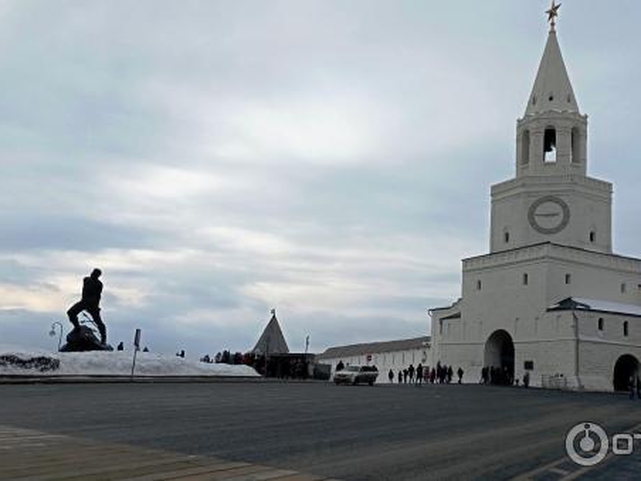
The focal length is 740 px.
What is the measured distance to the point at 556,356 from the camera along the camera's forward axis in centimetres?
5252

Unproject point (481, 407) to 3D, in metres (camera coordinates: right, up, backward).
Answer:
(5.63, -5.85, -25.83)

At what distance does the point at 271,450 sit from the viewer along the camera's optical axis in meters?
12.4

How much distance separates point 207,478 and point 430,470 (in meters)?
3.54

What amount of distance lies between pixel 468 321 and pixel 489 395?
87.0 feet

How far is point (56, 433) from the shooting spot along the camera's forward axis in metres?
13.3

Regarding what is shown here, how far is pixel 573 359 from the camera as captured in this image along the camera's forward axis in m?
51.0

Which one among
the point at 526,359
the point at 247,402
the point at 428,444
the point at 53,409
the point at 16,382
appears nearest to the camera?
the point at 428,444

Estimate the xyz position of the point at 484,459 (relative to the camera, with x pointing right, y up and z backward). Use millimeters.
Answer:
(2809, -3745, -12666)

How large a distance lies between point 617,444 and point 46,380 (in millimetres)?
22967

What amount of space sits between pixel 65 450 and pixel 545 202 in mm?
54121

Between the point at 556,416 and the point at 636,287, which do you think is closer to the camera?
the point at 556,416

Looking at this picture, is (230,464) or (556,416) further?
(556,416)

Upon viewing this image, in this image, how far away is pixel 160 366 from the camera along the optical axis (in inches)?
1543

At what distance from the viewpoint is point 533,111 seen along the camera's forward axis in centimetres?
6152

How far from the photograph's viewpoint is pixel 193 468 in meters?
10.1

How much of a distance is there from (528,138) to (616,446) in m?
50.0

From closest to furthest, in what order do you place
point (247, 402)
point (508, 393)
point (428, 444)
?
point (428, 444) < point (247, 402) < point (508, 393)

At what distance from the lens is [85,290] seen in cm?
3844

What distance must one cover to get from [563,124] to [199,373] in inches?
1455

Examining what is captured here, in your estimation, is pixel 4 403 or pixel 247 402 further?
pixel 247 402

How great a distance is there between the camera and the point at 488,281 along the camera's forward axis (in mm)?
60382

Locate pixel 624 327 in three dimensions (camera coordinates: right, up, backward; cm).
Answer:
(2252, -641, -5426)
